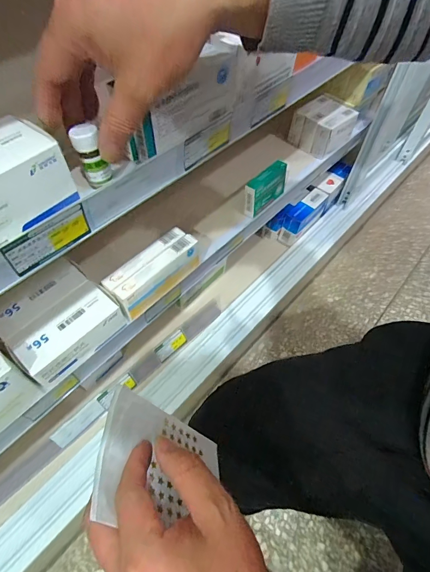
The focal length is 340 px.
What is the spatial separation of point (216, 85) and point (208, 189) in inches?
11.79

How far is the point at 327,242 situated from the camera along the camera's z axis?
2.813 ft

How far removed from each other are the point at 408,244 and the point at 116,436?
1.032 meters

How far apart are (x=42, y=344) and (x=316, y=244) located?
2.160ft

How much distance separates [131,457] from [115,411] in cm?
4.2

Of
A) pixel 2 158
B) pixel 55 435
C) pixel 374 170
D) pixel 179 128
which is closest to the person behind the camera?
pixel 2 158

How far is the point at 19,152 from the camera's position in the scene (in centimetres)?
23.3

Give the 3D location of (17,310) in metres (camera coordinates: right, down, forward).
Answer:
(-0.240, 0.030, 0.413)

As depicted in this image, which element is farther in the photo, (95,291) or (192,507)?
(95,291)

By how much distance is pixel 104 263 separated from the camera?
1.792 ft

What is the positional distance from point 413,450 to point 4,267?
1.364 feet

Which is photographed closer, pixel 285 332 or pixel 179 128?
pixel 179 128

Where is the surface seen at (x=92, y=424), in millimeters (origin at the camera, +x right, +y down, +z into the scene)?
(-215, 244, 595)

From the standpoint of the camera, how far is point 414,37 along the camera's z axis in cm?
24.7

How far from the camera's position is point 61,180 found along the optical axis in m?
0.259

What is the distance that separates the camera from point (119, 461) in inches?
9.53

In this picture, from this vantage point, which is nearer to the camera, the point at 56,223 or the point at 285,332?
the point at 56,223

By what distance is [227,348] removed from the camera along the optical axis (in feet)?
2.264

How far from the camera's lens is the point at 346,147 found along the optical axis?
2.389ft

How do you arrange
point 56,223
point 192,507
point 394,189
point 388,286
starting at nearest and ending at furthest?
point 192,507, point 56,223, point 388,286, point 394,189

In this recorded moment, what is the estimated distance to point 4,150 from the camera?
0.234 m

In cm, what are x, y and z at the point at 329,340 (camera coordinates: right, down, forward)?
(28.2, 13.4, 83.6)

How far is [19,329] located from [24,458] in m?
0.290
